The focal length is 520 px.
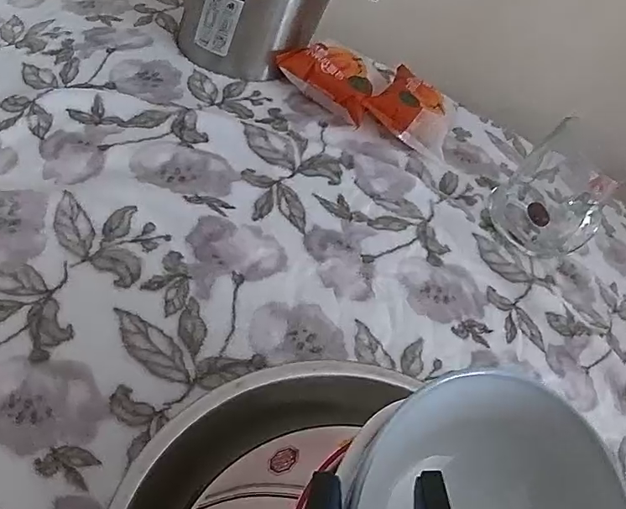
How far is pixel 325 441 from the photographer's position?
224 mm

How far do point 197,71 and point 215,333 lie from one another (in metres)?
0.262

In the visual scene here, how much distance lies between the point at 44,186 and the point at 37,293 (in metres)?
0.085

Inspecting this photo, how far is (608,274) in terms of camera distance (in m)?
0.490

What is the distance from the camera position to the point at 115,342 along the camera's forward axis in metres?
0.277

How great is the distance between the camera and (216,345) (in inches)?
11.68

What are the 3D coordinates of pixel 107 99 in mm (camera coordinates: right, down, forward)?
(-168, -132, 387)

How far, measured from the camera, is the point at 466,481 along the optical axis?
0.503ft

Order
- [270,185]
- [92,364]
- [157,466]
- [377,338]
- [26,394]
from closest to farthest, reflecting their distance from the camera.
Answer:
[157,466], [26,394], [92,364], [377,338], [270,185]

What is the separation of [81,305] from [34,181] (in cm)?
10.8

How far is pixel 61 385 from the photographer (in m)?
0.251

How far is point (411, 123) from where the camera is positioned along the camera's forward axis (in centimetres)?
45.1

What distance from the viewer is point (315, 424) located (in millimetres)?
226

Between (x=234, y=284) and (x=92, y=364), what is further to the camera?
(x=234, y=284)

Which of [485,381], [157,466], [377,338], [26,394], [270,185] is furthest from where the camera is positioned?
[270,185]

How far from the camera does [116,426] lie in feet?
0.817

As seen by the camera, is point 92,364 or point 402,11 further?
point 402,11

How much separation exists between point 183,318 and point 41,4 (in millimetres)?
404

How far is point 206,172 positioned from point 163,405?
0.581 feet

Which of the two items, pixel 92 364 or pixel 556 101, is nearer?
pixel 92 364

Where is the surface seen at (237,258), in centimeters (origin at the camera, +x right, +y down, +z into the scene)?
(-4.9, 0.2, 33.4)

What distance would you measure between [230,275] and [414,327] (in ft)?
0.433

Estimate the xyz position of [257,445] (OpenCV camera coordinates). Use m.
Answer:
(-0.025, 0.081, 0.209)
